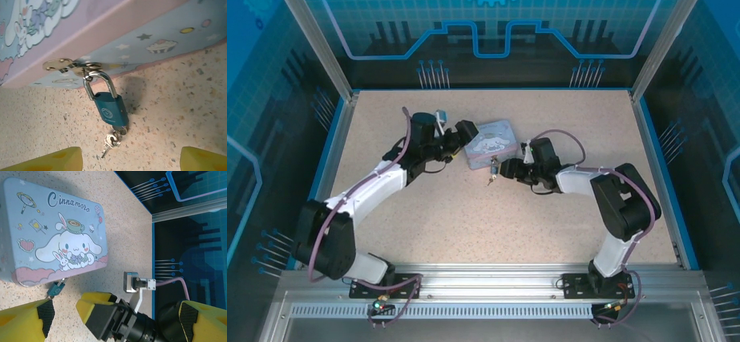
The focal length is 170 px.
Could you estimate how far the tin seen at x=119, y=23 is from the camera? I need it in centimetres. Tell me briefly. Estimated at 6.5cm.
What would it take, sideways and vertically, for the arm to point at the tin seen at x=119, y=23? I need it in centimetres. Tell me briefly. Roughly 0.5cm to the left and 6.6cm up.
